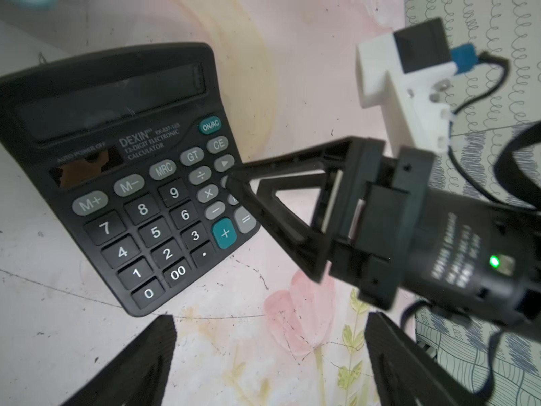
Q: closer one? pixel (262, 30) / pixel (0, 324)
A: pixel (0, 324)
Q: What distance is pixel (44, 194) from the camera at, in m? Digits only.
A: 0.12
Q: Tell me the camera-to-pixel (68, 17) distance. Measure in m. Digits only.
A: 0.14
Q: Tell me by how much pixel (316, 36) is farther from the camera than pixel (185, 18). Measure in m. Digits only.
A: 0.08
